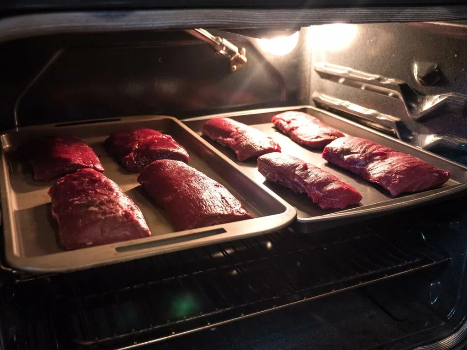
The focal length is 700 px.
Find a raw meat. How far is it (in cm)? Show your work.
Position in the image: (384, 165)
Edges: (325, 147), (443, 182)
Apparent span = √((443 − 325)² + (182 − 147)²) = 123 px
Actual span ≈ 17.6 cm
Depth = focal length × actual span ÷ apparent span = 700 × 17.6 ÷ 123 = 100.2 cm
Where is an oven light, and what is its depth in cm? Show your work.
Position in the image: (278, 44)
Edges: (259, 47), (298, 42)
Apparent span = √((298 − 259)² + (47 − 42)²) = 39 px
Actual span ≈ 6.4 cm
Depth = focal length × actual span ÷ apparent span = 700 × 6.4 ÷ 39 = 114.9 cm
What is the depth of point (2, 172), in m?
0.971
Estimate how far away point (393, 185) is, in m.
0.972
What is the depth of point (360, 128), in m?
1.136
